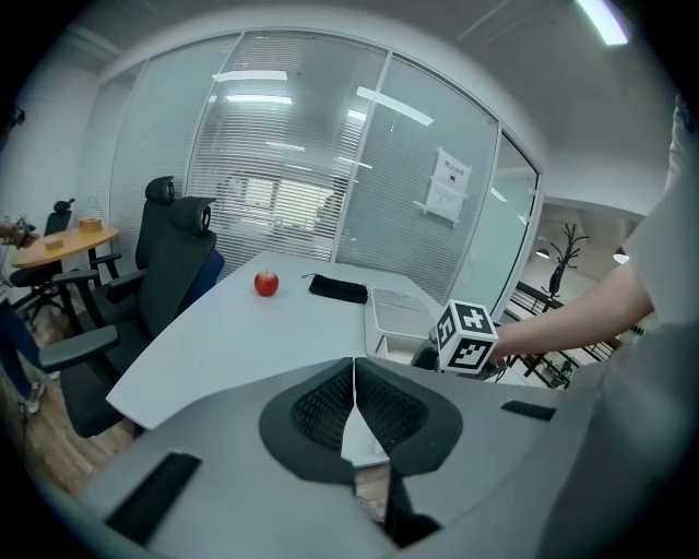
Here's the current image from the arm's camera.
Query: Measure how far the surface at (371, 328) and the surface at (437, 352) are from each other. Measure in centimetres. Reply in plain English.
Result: As the crow flies, the surface at (371, 328) to the surface at (437, 352) is 15.7 centimetres.
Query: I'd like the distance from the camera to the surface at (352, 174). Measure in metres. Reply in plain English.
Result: The surface at (352, 174) appears at a camera distance of 0.865 metres.
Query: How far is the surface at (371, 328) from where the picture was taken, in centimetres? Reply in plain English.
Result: The distance from the camera to the surface at (371, 328) is 38.4 centimetres.
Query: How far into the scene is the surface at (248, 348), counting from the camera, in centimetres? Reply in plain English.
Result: The camera is separated from the surface at (248, 348) by 29.3 centimetres.
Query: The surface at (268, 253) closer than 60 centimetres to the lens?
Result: no
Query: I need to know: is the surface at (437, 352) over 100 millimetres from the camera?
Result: yes
